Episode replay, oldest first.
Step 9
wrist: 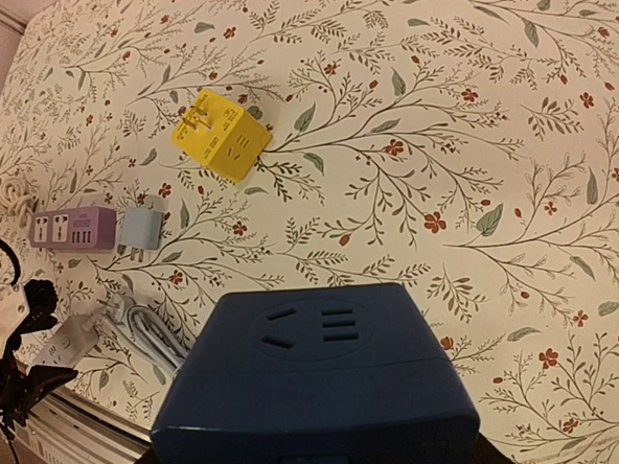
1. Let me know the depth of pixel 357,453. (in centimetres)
~5.2 centimeters.
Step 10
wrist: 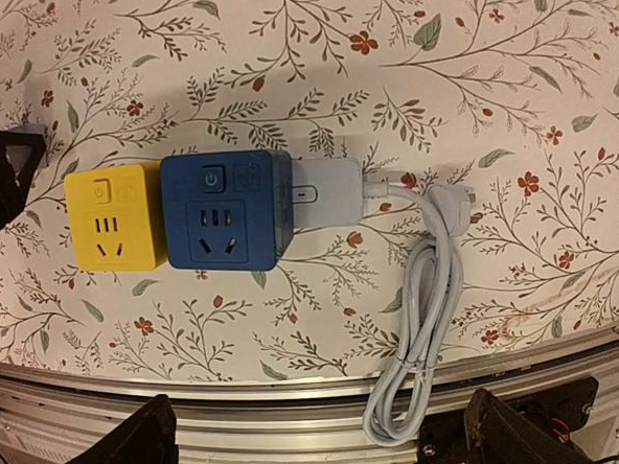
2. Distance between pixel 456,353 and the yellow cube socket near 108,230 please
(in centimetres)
~27.3 centimeters.
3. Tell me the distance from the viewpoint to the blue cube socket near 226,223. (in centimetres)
~17.1 centimeters.
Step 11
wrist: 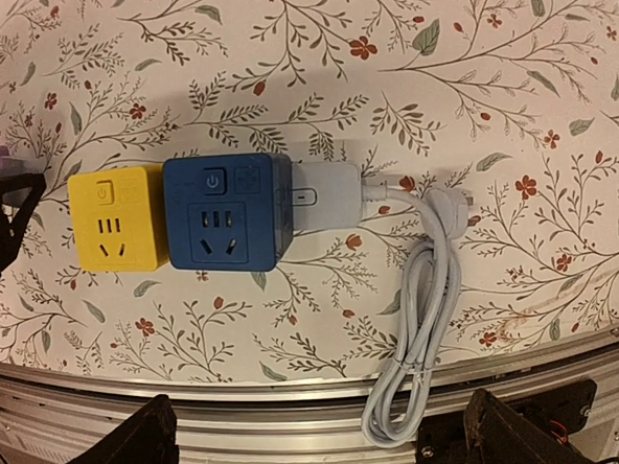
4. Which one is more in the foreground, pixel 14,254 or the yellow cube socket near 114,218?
The yellow cube socket near 114,218.
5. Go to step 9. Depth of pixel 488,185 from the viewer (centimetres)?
~28.3 centimeters.
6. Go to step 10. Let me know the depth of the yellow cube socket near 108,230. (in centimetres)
~17.8 centimeters.
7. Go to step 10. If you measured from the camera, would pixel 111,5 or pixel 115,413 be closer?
Pixel 111,5.
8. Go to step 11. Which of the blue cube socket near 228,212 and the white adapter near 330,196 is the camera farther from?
The white adapter.
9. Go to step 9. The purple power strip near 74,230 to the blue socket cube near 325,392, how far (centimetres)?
~42.1 centimeters.
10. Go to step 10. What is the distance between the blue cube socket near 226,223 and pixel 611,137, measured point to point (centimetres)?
~31.1 centimeters.
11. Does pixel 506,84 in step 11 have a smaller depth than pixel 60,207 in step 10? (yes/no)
Yes.
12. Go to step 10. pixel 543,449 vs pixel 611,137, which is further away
Pixel 611,137.
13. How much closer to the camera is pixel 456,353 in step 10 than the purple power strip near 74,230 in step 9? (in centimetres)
9.6 centimeters.
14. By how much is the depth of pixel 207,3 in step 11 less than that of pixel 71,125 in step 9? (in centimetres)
20.4 centimeters.
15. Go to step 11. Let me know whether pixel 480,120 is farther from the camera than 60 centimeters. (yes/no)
No.
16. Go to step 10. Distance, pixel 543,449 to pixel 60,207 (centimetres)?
~35.8 centimeters.
